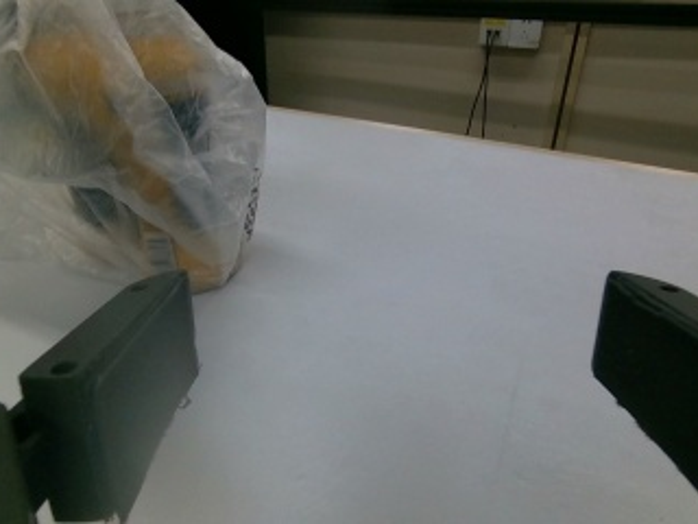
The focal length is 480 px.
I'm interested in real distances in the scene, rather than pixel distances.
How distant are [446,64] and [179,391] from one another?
1.620 meters

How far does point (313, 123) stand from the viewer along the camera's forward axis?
55.4 cm

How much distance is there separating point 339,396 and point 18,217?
10.62 inches

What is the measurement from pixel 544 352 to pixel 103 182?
0.233 metres

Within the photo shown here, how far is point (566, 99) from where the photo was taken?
1.427 metres

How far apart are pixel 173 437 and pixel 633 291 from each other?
187 millimetres

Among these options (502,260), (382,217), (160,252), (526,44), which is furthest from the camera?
(526,44)

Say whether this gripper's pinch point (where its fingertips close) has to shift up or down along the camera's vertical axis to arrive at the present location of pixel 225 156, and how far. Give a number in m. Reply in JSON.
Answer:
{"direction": "up", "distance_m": 0.061}

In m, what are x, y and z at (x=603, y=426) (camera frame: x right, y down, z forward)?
(0.108, 0.070, 0.201)

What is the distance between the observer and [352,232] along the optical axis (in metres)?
0.344

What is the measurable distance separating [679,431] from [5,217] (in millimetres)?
394

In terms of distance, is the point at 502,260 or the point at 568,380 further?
the point at 502,260

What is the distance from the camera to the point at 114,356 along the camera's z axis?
6.8 centimetres

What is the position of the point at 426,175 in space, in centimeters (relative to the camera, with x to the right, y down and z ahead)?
(6.9, -7.7, 42.1)

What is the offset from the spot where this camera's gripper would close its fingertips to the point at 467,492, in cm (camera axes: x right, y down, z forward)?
(3.6, 8.1, 6.6)

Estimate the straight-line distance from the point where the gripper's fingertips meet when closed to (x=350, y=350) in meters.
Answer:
0.138

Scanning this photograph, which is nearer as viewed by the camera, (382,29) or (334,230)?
(334,230)

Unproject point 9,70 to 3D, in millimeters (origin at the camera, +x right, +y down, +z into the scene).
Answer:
(-158, -89, 220)

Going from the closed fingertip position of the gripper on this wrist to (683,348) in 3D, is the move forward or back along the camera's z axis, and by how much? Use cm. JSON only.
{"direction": "back", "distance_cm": 3.9}

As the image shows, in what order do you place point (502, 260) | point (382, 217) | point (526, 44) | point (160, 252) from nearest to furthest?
point (160, 252), point (502, 260), point (382, 217), point (526, 44)

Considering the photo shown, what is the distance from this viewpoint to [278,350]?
0.246 m

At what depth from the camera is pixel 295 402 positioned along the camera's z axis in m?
0.217

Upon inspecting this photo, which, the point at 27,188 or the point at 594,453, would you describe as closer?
the point at 594,453

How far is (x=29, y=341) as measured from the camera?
0.839 ft

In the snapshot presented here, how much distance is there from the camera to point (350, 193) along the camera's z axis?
396 mm

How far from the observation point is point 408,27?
1525 mm

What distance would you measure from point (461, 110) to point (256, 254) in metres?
1.413
